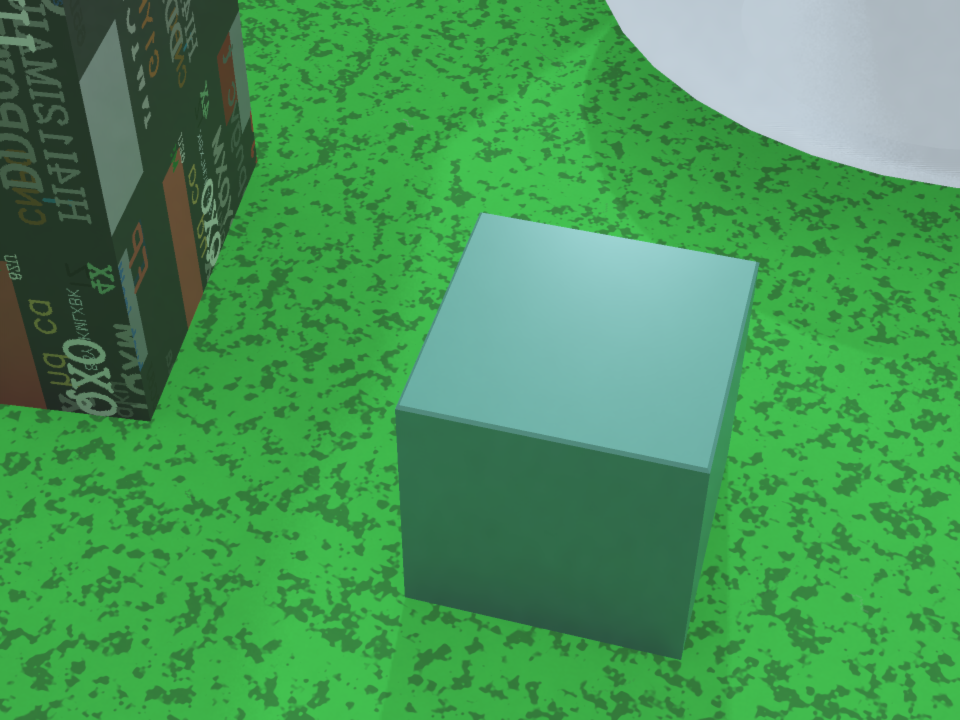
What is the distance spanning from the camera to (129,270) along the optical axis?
12.09 inches

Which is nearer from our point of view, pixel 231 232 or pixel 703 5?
pixel 231 232

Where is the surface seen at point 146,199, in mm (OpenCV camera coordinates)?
(-64, -31, 312)

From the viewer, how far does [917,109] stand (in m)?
0.401

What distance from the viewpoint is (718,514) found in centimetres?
31.4

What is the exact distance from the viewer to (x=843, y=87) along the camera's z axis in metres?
0.407

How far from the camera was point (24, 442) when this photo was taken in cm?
32.7

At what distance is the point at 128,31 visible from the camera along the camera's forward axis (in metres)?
0.292

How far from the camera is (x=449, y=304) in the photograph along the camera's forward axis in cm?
28.0

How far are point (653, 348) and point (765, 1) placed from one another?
0.194m

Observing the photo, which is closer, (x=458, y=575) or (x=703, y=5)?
(x=458, y=575)

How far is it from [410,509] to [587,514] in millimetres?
32

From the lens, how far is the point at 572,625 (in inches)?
11.46

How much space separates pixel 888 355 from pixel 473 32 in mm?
151

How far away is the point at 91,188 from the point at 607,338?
0.314 ft

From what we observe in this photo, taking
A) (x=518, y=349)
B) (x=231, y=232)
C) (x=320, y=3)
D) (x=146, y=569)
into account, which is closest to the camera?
(x=518, y=349)

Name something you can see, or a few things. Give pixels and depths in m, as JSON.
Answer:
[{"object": "block", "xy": [572, 431], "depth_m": 0.259}]

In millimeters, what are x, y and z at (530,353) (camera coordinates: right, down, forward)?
(8, -1, 272)
